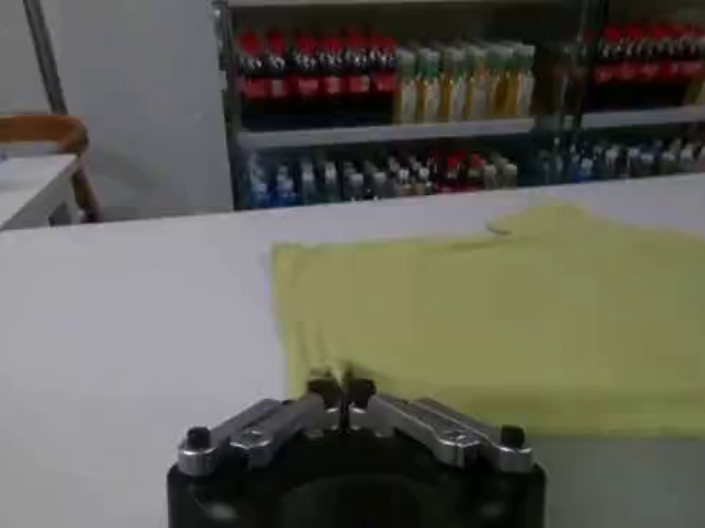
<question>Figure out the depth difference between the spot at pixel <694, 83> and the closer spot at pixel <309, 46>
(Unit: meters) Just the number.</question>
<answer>0.30</answer>
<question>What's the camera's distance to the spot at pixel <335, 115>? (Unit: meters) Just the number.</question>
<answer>1.38</answer>
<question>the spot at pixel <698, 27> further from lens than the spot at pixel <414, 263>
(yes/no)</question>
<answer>yes</answer>
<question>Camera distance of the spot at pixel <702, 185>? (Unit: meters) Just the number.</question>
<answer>0.78</answer>
